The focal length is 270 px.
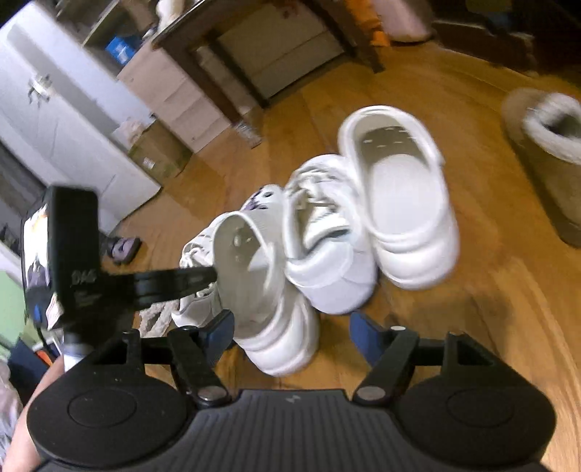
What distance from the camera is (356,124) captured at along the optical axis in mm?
292

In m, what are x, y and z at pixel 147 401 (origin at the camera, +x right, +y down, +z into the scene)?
(-0.032, 0.034, 0.050)

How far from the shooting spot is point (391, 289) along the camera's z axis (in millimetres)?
269

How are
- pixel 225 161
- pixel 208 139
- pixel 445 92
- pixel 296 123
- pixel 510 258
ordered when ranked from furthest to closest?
pixel 208 139 → pixel 225 161 → pixel 296 123 → pixel 445 92 → pixel 510 258

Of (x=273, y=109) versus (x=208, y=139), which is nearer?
(x=273, y=109)

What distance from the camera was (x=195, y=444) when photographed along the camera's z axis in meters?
0.04

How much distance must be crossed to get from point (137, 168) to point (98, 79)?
72.5 centimetres

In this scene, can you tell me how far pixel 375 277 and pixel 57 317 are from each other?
262mm

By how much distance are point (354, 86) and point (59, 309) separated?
0.76 metres

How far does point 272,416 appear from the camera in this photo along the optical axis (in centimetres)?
5.0

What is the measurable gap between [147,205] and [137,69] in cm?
67.4

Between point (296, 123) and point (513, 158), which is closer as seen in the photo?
point (513, 158)

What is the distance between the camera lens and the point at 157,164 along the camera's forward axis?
1157 mm

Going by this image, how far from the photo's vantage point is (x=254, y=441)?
4.3cm

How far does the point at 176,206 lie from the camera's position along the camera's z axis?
0.89 metres

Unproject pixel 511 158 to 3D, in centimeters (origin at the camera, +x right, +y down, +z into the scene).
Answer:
(27.3, -11.4, 24.8)

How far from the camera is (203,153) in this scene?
1.12 meters

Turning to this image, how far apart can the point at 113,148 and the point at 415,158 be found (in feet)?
4.28

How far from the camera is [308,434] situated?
1.77 inches

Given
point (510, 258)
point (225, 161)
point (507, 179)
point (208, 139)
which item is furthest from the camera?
point (208, 139)

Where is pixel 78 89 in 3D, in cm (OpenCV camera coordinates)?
(-129.1, -98.5, 109.4)

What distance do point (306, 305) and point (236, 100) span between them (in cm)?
108.0

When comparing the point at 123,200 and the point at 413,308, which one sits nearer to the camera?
the point at 413,308
